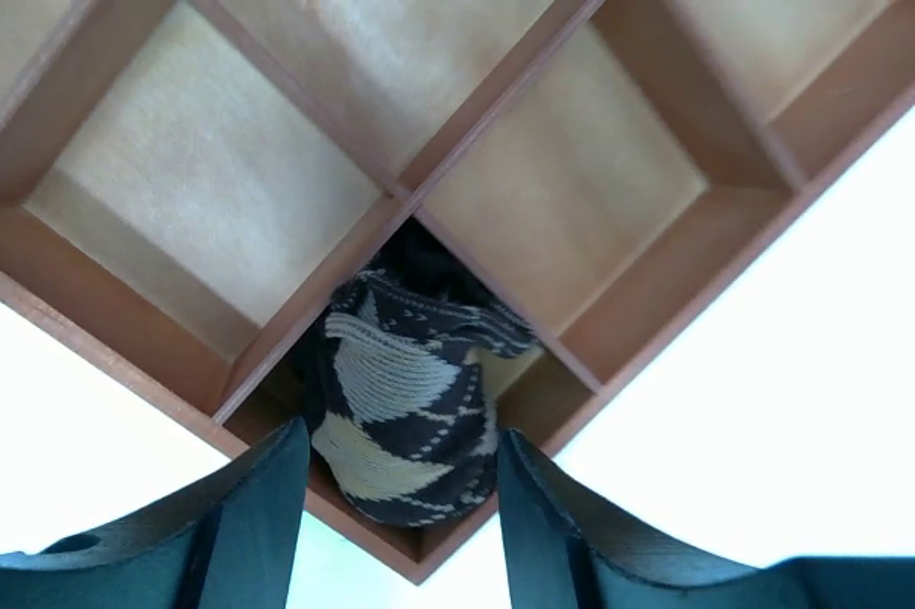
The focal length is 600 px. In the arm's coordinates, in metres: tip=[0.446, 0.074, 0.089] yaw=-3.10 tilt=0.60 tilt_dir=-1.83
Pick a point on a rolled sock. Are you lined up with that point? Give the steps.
Rolled sock: pixel (400, 418)
Going straight down, the gripper lands at: (394, 415)
Gap right in the image ≈ 0.002 m
Gap up in the image ≈ -0.001 m
Image right, in the arm's axes = (cos(yaw), sin(yaw)) = (cos(-3.10), sin(-3.10)) = (-0.999, -0.042)
Image up, in the arm's axes = (-sin(yaw), cos(yaw)) = (0.042, -0.999)
Move = gap right × image right + gap up × image up = 0.002 × (-0.999, -0.042) + (-0.001) × (0.042, -0.999) = (-0.002, 0.001) m
Target = tip + move = (0.446, 0.074) + (-0.002, 0.001) = (0.444, 0.075) m
Distance to move = √((-0.002)² + 0.001²) = 0.002 m
Lined up (within 0.02 m)? 0.002 < 0.02, so yes
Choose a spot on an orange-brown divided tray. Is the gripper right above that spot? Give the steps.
Orange-brown divided tray: pixel (142, 366)
Going straight down, the gripper lands at: (394, 415)
Gap right in the image ≈ -0.067 m
Gap up in the image ≈ 0.014 m
Image right, in the arm's axes = (cos(yaw), sin(yaw)) = (cos(-3.10), sin(-3.10)) = (-0.999, -0.042)
Image up, in the arm's axes = (-sin(yaw), cos(yaw)) = (0.042, -0.999)
Move = gap right × image right + gap up × image up = -0.067 × (-0.999, -0.042) + 0.014 × (0.042, -0.999) = (0.068, -0.011) m
Target = tip + move = (0.446, 0.074) + (0.068, -0.011) = (0.514, 0.063) m
Distance to move = √(0.068² + (-0.011)²) = 0.069 m
Lined up (within 0.02 m)? 0.069 ≥ 0.02, so no
